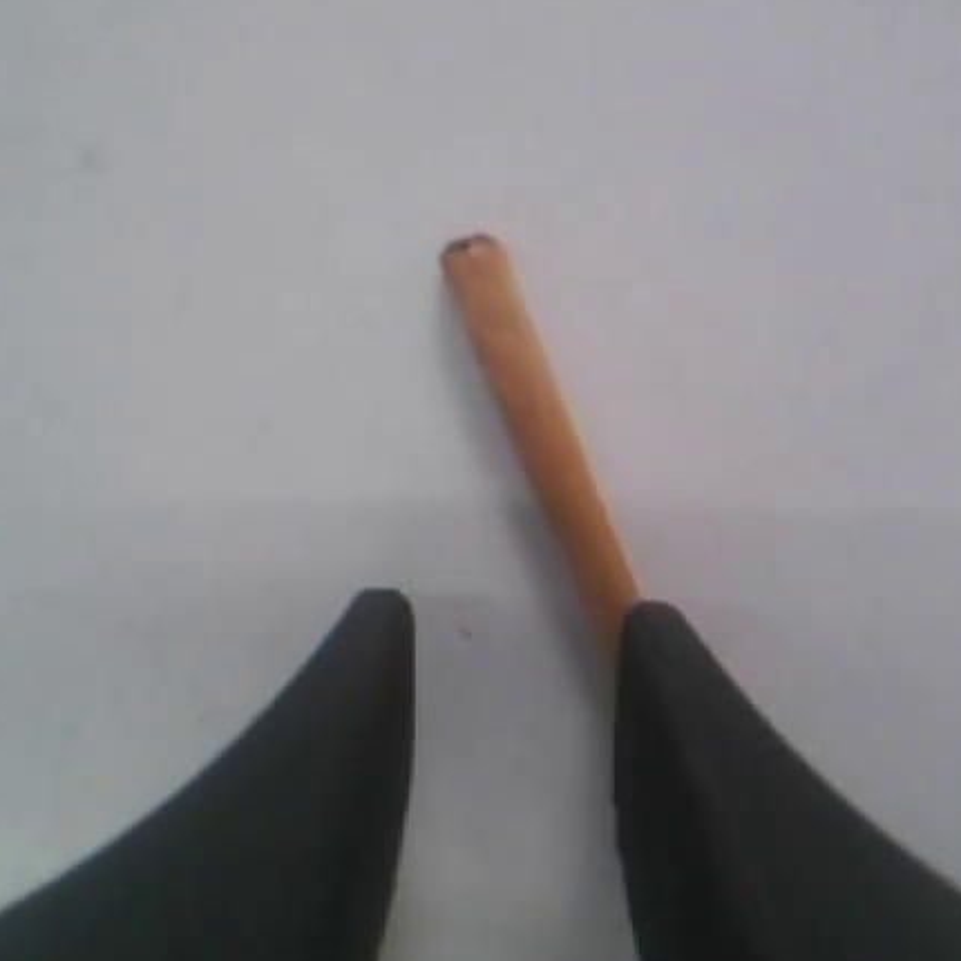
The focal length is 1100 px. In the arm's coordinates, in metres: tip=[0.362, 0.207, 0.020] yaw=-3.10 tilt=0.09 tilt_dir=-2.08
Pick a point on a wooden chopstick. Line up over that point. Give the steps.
Wooden chopstick: pixel (530, 412)
Where the gripper would land: (509, 661)
Gap right in the picture ≈ 0.002 m
Gap up in the picture ≈ 0.032 m
Picture right, in the arm's axes = (cos(yaw), sin(yaw)) = (cos(-3.10), sin(-3.10)) = (-0.999, -0.042)
Picture up, in the arm's axes = (-sin(yaw), cos(yaw)) = (0.042, -0.999)
Move = gap right · picture right + gap up · picture up = 0.002 · (-0.999, -0.042) + 0.032 · (0.042, -0.999) = (-0.001, -0.032) m
New position = tip + move = (0.362, 0.207) + (-0.001, -0.032) = (0.361, 0.175) m
Distance to move = √((-0.001)² + (-0.032)²) = 0.032 m
Lined up before moving (within 0.02 m)? 0.032 ≥ 0.02, so no
